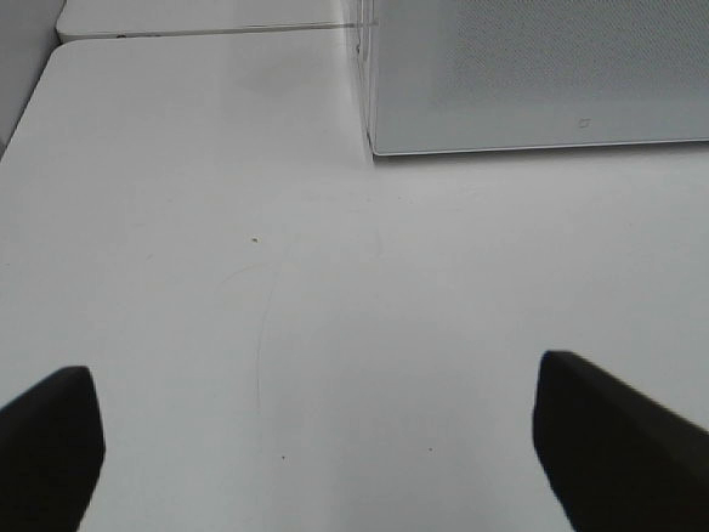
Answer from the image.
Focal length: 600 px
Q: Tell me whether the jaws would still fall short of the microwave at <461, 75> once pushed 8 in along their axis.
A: Yes.
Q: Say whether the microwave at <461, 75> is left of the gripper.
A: No.
